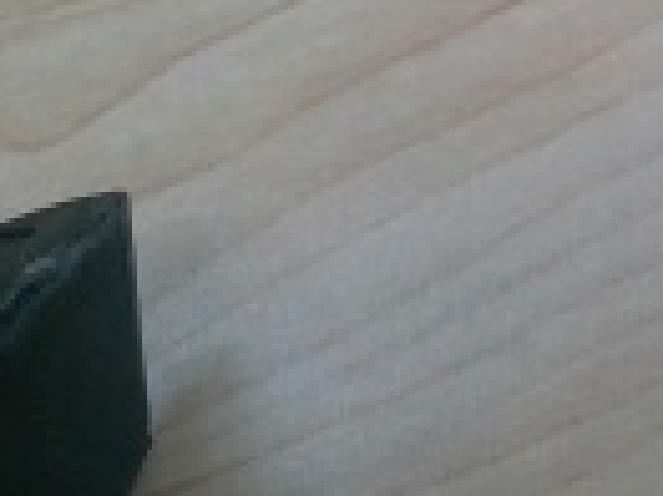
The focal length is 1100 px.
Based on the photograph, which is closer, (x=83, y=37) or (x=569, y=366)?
(x=569, y=366)

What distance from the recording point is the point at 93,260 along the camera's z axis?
8.3 cm

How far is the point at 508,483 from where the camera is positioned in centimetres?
10.1

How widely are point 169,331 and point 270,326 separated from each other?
0.033 feet

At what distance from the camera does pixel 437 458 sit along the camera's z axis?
0.336 ft

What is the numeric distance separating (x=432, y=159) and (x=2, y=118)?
4.8 cm

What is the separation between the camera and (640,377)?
10.3cm

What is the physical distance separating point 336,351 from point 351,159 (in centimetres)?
2.1

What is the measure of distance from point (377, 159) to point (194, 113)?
2.1 centimetres

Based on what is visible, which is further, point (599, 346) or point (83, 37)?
point (83, 37)

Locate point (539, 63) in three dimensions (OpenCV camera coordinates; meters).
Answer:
(0.023, -0.020, 0.119)

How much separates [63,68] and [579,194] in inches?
2.34

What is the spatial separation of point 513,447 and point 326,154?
37mm

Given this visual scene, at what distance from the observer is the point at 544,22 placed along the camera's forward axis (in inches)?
4.79

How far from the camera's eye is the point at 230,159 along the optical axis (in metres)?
0.119

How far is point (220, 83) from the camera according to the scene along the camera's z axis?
12.4 centimetres

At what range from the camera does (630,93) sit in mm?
116

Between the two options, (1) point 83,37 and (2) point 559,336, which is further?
(1) point 83,37

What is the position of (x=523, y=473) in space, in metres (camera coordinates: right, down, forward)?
(0.018, 0.021, 0.101)

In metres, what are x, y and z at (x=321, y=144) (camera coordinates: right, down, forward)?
(-0.001, -0.011, 0.118)

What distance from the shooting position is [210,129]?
4.76 inches
